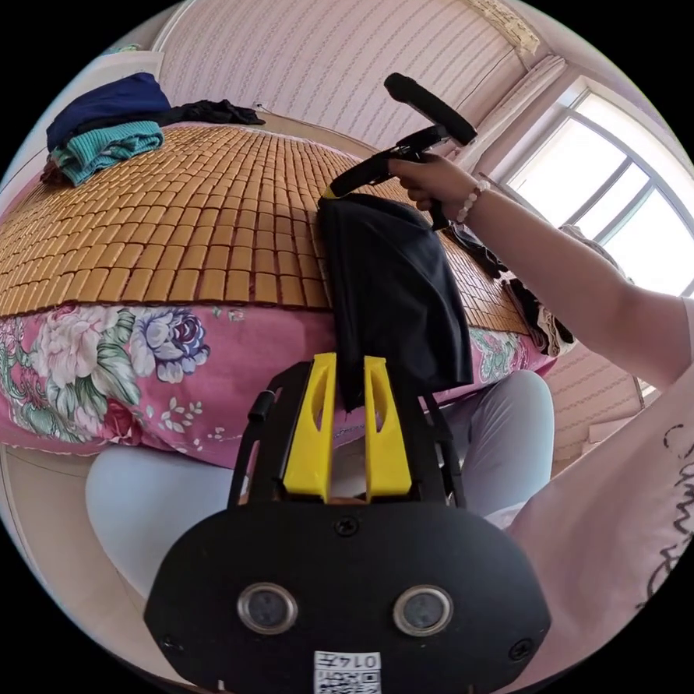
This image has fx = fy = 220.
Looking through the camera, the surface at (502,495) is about 26cm away.
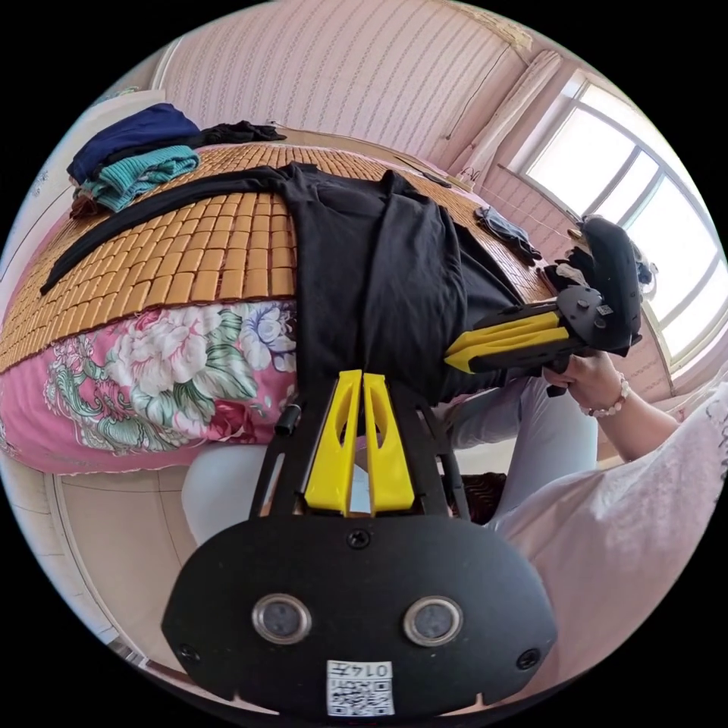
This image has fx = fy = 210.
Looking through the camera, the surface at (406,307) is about 21cm away.
